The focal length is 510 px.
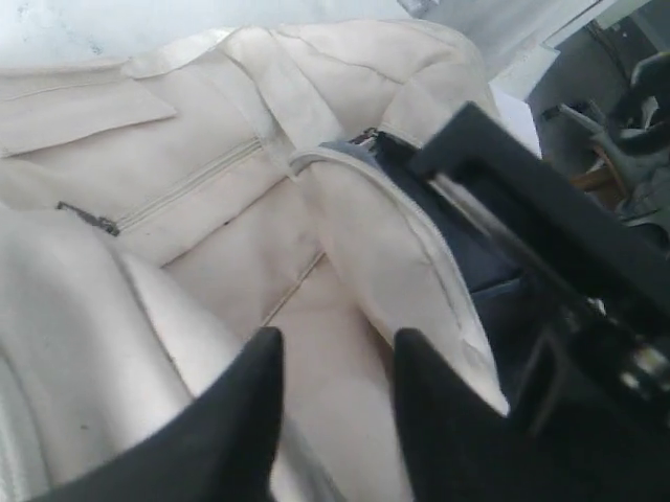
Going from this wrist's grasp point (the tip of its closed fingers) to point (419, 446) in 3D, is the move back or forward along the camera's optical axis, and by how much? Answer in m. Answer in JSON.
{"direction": "back", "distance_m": 0.028}

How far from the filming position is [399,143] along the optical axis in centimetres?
31.4

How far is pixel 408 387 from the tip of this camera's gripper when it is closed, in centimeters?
2.5

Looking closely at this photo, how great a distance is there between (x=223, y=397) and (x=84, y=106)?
0.29 m

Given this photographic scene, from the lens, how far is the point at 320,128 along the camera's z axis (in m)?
0.35

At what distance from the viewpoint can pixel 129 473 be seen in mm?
66

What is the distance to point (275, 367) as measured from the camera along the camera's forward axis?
101 millimetres

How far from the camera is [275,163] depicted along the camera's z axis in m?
0.37

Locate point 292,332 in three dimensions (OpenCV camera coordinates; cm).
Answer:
(-2.5, 6.3, 31.1)

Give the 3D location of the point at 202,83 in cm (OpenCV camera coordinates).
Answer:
(-9.6, -10.7, 38.0)

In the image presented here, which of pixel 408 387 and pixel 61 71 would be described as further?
pixel 61 71

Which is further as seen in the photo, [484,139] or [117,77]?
[117,77]

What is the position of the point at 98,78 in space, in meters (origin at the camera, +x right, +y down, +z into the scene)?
(-0.151, -0.096, 0.335)

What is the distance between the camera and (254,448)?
0.276ft

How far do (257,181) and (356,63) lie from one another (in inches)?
4.08

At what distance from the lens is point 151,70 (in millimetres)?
364

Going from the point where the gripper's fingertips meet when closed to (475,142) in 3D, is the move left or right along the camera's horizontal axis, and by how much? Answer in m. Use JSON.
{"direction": "right", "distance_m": 0.028}

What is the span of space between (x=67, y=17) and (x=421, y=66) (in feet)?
0.75

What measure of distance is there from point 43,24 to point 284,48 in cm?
15.3

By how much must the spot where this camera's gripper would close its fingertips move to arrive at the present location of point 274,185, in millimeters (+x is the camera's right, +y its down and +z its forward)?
(-43, -62, 244)

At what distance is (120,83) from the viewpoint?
345 mm

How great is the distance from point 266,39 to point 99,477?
0.36 meters

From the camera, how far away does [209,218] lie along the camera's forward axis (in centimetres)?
32.5

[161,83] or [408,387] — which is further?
[161,83]

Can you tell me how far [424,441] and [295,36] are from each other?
13.21 inches
